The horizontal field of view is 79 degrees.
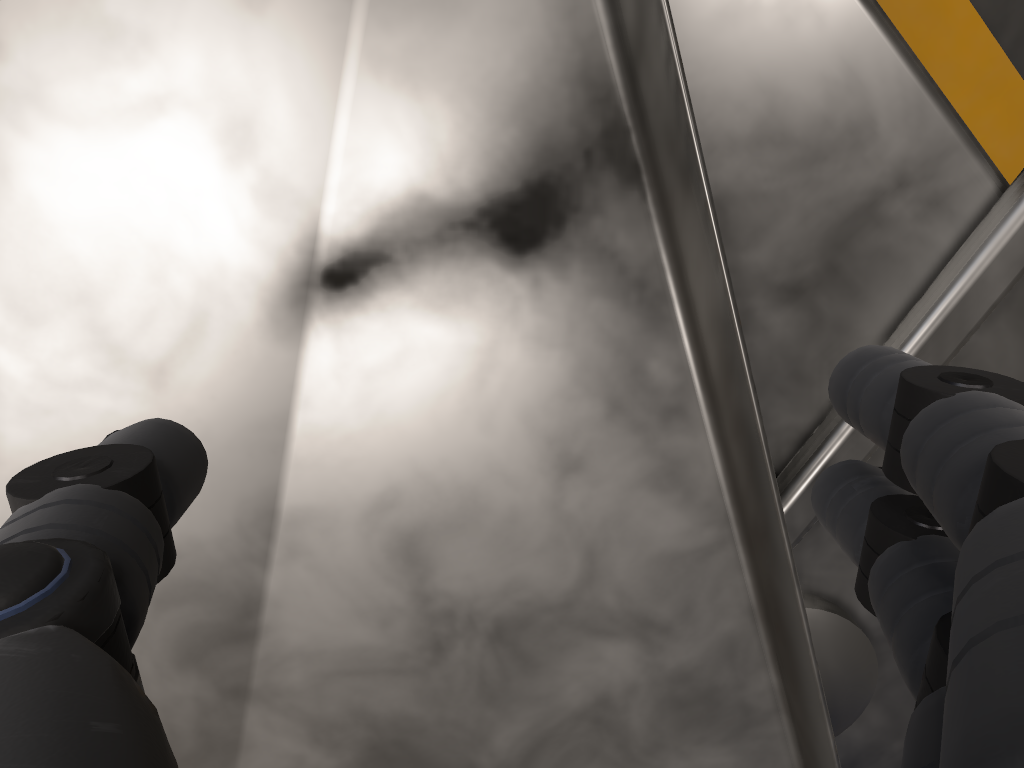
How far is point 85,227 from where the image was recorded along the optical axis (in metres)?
0.22

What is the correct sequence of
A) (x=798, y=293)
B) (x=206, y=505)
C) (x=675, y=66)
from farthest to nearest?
(x=798, y=293) → (x=206, y=505) → (x=675, y=66)

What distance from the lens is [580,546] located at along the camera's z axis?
0.909 ft

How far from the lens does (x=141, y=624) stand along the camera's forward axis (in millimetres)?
102

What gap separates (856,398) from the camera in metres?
0.14

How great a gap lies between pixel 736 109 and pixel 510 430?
0.16m

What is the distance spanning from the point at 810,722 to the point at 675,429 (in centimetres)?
15.6

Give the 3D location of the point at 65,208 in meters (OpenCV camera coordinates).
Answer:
(-0.153, -0.060, 0.214)

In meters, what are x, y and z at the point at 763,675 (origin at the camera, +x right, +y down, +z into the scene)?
(0.126, 0.146, 0.311)

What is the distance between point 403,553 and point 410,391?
7.3cm

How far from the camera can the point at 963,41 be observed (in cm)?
100.2

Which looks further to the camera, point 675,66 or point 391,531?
point 391,531

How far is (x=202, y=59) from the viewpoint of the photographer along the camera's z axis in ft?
0.67

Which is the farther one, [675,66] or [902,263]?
[902,263]

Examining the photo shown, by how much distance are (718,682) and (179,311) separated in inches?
11.64

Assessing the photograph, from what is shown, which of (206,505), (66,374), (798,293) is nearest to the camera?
(66,374)

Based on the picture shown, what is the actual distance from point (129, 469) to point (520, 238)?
0.508 ft

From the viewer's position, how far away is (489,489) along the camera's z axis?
264 millimetres

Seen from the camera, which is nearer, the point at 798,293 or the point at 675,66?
the point at 675,66

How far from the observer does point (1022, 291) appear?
0.901 feet

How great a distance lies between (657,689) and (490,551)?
11.7cm

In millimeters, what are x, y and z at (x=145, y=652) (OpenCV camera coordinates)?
(-158, 116, 268)

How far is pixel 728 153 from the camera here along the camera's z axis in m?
0.25
